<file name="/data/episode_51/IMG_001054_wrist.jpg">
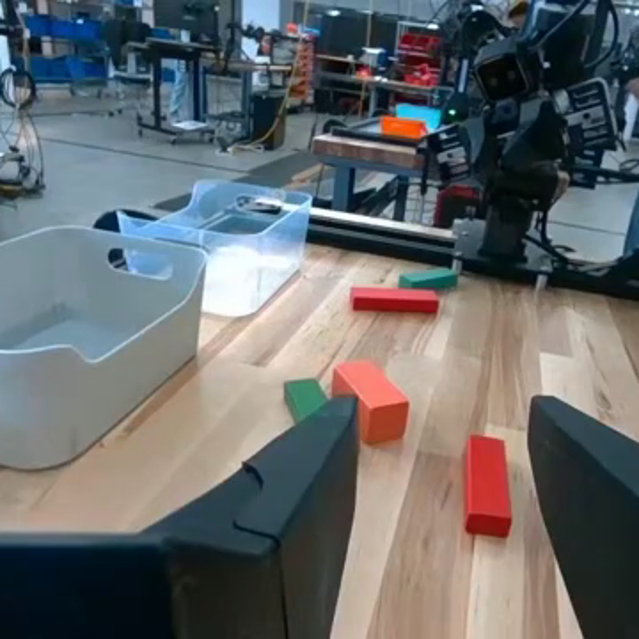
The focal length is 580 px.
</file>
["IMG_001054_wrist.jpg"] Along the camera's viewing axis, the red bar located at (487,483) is 33.7 cm out.
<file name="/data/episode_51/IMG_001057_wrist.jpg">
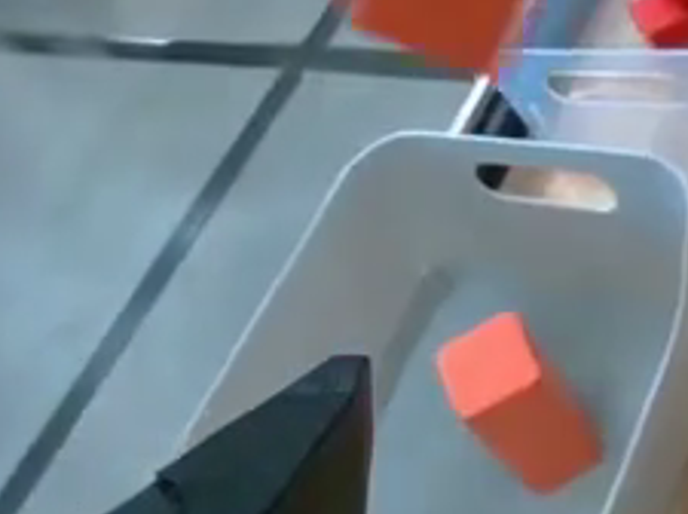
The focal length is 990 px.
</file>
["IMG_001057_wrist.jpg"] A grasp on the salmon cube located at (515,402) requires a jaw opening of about 3.2 cm.
